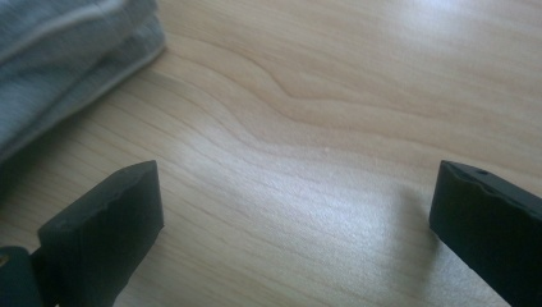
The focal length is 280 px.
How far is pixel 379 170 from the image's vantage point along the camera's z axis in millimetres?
107

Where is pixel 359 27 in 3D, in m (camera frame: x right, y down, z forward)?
(0.045, -0.063, 0.138)

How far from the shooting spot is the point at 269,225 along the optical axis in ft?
0.330

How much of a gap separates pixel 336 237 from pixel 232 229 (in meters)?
0.037

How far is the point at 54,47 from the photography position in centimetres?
9.2

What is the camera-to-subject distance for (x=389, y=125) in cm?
11.5

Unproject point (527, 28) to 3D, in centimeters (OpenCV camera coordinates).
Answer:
(12.4, -6.0, 13.4)

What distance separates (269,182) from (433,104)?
7.9 cm

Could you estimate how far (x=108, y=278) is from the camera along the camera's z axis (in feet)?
0.205

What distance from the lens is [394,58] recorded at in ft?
0.426

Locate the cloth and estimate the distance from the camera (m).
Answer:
[65,39], 0.092 m

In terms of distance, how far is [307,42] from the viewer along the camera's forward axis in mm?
135

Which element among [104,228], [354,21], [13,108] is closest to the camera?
[104,228]

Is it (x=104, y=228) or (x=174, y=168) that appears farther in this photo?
(x=174, y=168)

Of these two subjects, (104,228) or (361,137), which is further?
(361,137)

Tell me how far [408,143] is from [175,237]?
3.81 inches

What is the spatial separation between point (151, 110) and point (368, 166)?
3.74 inches

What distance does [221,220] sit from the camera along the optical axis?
0.102 metres
